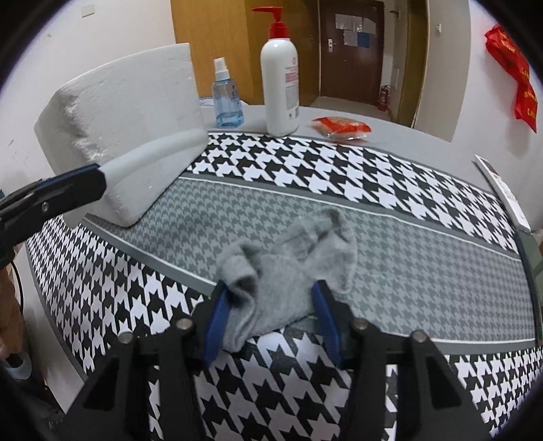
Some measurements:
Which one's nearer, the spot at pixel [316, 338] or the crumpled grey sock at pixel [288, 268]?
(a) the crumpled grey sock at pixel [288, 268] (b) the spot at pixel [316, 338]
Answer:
b
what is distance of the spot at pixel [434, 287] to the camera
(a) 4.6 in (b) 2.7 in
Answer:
a
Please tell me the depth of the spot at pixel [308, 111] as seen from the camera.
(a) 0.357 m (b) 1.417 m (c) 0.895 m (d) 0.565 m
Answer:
a
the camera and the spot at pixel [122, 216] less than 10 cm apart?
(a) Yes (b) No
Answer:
b
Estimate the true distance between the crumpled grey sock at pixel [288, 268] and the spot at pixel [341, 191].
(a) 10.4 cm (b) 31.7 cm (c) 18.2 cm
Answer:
a
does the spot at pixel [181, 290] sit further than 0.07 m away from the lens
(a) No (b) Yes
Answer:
b
